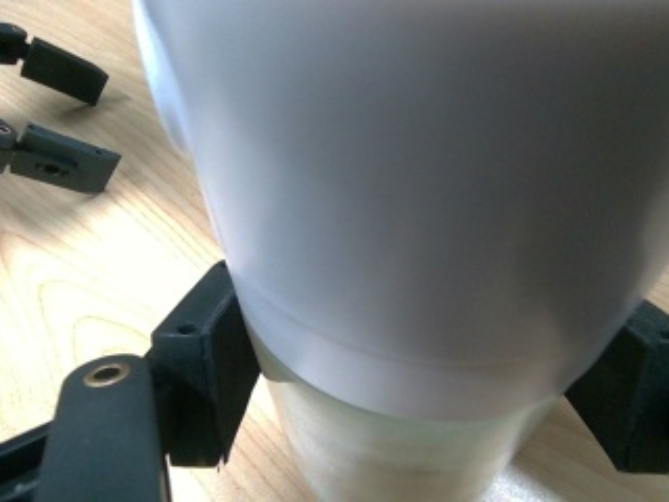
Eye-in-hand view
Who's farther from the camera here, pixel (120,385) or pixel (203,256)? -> Pixel (203,256).
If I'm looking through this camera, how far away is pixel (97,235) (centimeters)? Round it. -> 19 centimeters.
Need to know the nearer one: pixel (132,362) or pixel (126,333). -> Pixel (132,362).
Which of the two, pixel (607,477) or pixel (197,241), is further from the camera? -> Pixel (197,241).
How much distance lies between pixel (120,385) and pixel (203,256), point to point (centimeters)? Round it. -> 12 centimeters.
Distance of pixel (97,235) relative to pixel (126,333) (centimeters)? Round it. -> 5 centimeters.
